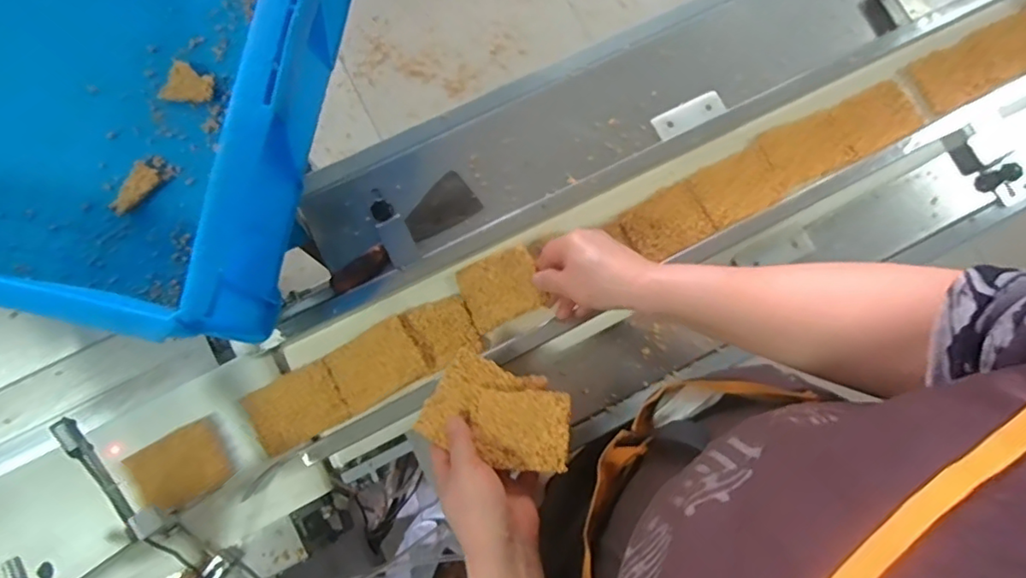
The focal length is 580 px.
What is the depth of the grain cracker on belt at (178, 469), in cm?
57.9
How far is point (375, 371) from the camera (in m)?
0.582
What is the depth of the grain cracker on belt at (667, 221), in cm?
62.5
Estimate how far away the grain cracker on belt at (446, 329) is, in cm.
59.8
